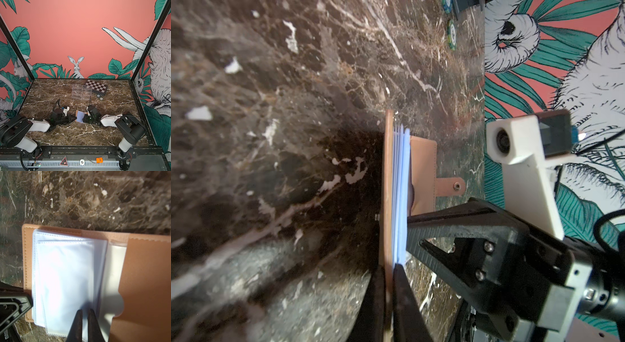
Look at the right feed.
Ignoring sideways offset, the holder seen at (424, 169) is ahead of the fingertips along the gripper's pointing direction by 11 cm.
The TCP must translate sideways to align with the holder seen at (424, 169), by 4 cm right.
